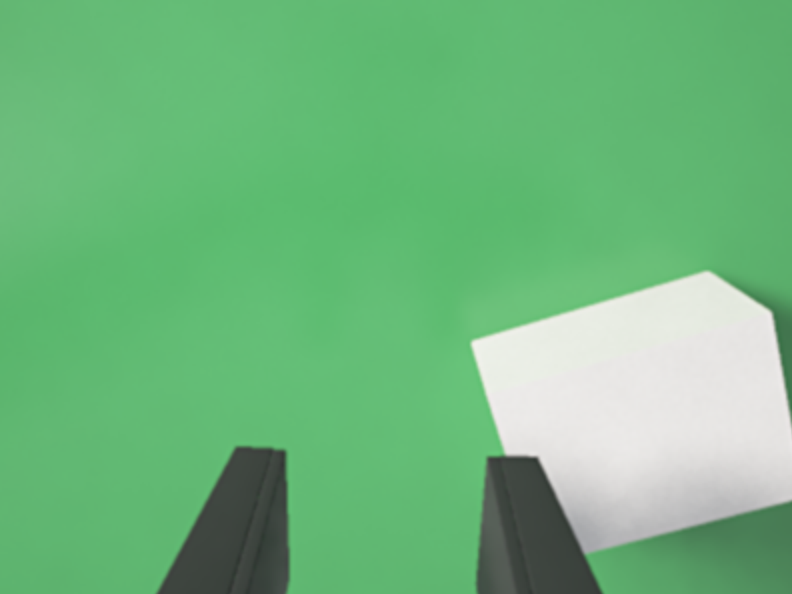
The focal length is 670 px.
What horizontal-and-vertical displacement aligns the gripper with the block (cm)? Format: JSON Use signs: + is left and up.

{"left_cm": -4, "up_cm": 0}

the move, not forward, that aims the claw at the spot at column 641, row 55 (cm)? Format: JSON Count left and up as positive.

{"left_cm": -4, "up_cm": 5}

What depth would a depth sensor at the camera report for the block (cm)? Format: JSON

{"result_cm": 10}

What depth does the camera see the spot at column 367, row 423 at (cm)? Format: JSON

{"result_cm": 12}

